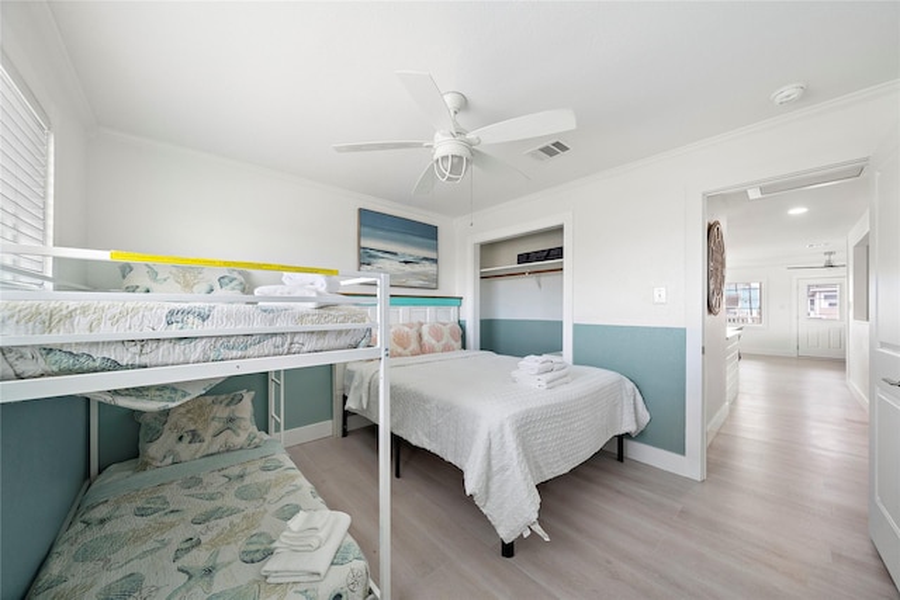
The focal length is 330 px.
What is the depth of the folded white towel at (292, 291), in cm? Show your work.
Edge pixels: (253, 290), (321, 292)
Actual size ≈ 26.5 cm
Size in pixels = √((321 - 253)² + (292 - 290)²) = 68 px
Depth = focal length · actual size / size in pixels = 330 · 26.5 / 68 = 128.6 cm
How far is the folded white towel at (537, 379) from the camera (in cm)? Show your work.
Edge pixels: (514, 380), (571, 378)
Actual size ≈ 36.9 cm
Size in pixels = √((571 - 514)² + (380 - 378)²) = 57 px
Depth = focal length · actual size / size in pixels = 330 · 36.9 / 57 = 213.6 cm
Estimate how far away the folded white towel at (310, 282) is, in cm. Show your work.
Edge pixels: (281, 275), (339, 286)
Actual size ≈ 23.5 cm
Size in pixels = √((339 - 281)² + (286 - 275)²) = 59 px
Depth = focal length · actual size / size in pixels = 330 · 23.5 / 59 = 131.4 cm
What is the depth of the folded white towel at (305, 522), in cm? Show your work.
Edge pixels: (286, 522), (327, 520)
Actual size ≈ 15.9 cm
Size in pixels = √((327 - 286)² + (522 - 520)²) = 41 px
Depth = focal length · actual size / size in pixels = 330 · 15.9 / 41 = 128.0 cm
